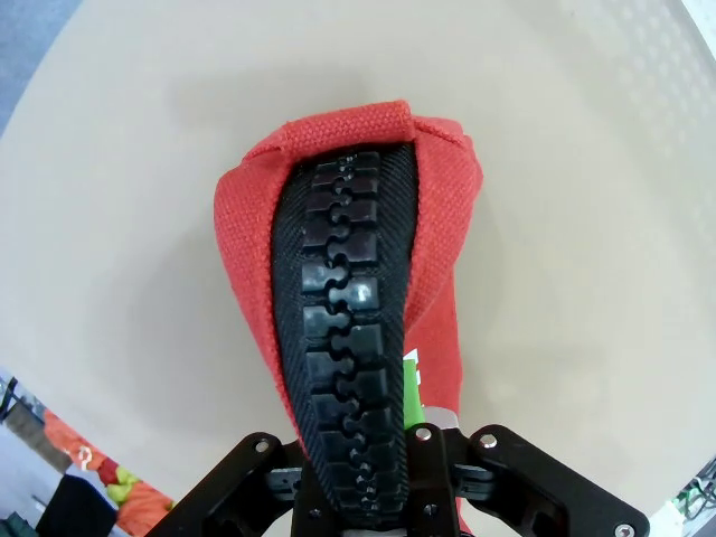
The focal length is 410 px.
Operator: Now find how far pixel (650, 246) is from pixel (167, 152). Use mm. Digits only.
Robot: 245
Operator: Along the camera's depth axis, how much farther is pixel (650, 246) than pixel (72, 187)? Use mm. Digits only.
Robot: 34
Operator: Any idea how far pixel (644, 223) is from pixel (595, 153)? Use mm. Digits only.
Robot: 52
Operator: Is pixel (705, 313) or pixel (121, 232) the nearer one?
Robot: pixel (121, 232)
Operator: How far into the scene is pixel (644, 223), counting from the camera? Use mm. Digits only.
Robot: 178
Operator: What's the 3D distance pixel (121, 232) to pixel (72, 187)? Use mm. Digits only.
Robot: 34
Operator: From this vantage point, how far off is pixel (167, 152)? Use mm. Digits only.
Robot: 150
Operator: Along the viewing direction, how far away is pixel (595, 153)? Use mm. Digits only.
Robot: 164
